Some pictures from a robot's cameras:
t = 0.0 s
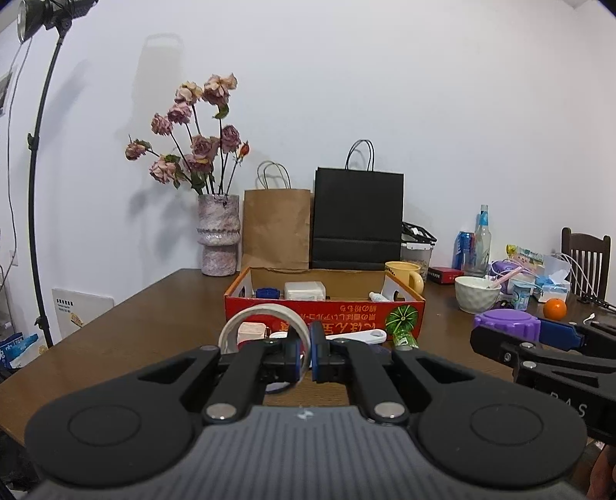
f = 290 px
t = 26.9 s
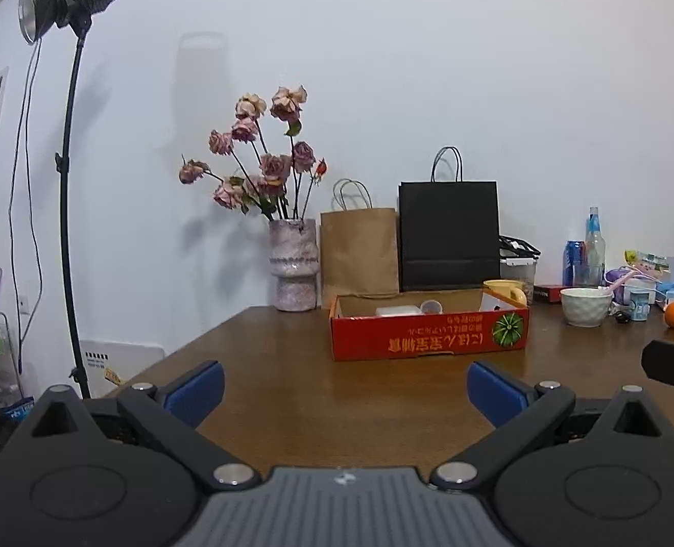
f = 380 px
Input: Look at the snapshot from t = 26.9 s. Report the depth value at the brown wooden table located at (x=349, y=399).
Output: around 44.7 centimeters
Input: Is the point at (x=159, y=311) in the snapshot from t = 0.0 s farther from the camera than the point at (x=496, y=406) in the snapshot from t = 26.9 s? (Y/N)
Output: Y
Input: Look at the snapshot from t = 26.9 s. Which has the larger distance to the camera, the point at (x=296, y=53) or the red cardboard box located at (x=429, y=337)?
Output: the point at (x=296, y=53)
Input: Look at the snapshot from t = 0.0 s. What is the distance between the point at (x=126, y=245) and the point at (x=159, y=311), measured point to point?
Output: around 56.9 centimeters
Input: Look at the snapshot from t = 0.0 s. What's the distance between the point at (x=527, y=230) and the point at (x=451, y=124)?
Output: around 51.9 centimeters
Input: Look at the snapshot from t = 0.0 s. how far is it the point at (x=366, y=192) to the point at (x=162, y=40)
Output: around 98.2 centimeters
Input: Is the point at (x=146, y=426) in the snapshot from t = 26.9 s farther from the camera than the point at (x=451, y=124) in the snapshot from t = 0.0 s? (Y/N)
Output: N
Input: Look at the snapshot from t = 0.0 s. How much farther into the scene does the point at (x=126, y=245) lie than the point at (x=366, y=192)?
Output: around 14.3 centimeters
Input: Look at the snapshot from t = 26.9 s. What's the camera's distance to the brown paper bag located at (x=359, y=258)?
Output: around 99.7 centimeters
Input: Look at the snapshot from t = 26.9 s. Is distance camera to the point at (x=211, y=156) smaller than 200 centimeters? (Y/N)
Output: Y
